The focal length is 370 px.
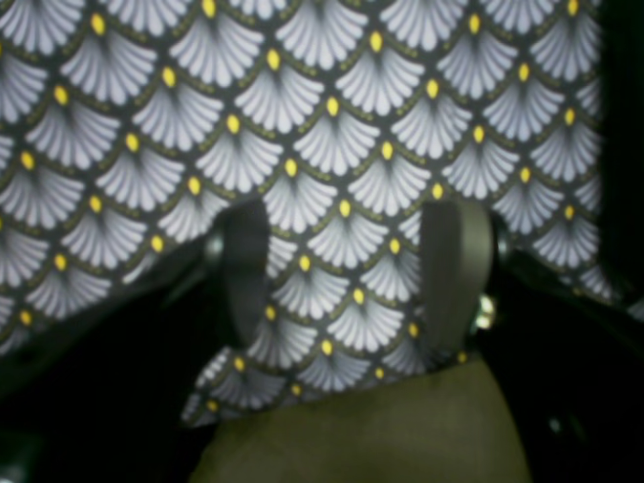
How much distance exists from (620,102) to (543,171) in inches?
1.50

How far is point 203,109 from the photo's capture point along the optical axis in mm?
141

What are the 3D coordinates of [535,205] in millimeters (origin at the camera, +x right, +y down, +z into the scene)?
(92, -15, 150)

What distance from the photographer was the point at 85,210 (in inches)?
5.88

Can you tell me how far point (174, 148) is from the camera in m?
0.144

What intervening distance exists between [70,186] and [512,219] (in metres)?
0.179

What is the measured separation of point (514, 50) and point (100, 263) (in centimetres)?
18.4

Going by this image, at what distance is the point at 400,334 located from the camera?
16.1 cm

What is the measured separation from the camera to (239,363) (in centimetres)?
16.4

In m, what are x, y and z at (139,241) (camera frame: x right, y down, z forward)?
(-0.073, 0.000, 0.152)

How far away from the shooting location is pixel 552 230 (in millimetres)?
152

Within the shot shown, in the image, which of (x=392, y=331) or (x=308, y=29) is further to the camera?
(x=392, y=331)

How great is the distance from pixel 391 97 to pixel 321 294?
0.085 meters

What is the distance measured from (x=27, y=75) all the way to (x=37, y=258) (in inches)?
2.72

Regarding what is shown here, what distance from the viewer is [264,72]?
138 millimetres

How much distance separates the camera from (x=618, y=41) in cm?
13.1

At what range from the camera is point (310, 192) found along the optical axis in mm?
148

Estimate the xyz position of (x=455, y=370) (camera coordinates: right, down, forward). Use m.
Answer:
(0.062, 0.060, 0.165)

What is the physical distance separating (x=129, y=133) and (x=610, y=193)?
0.647ft
